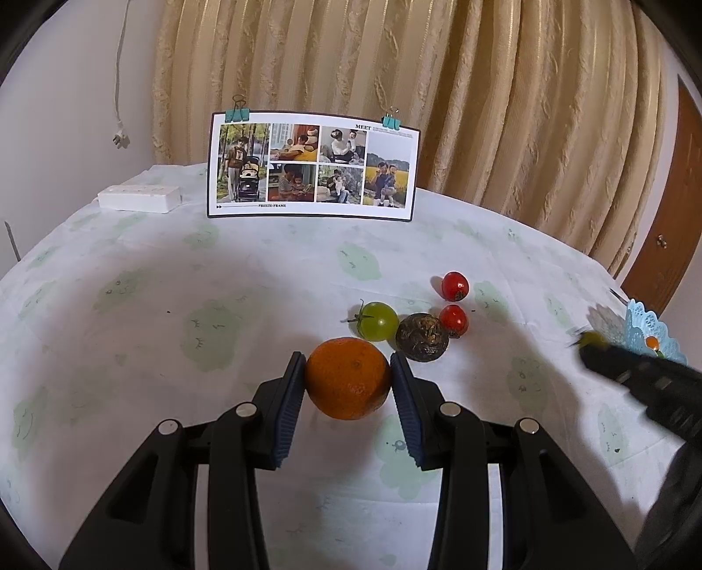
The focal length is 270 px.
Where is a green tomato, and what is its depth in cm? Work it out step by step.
Pixel: (377, 320)
Edges: (361, 306), (390, 339)
Apparent span = √((390 − 361)² + (339 − 306)²) = 44 px
True span ≈ 3.3 cm
Depth = focal length × true span / apparent span = 270 × 3.3 / 44 = 20.2 cm
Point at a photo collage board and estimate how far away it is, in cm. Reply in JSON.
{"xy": [312, 165], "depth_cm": 32.9}
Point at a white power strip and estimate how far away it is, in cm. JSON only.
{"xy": [139, 198], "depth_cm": 30.5}
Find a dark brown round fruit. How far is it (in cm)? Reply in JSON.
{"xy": [422, 336], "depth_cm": 18.4}
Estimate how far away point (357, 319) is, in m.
0.20
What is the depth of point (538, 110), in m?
0.61
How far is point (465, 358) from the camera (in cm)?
19.8
